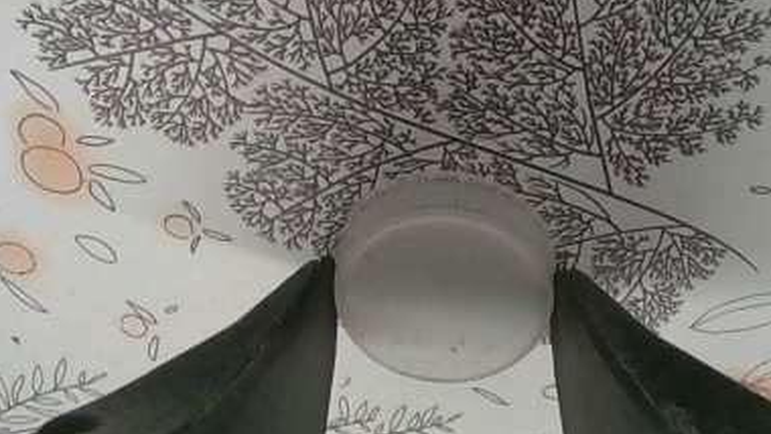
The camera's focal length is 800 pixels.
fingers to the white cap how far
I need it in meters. Looks like 0.014 metres.
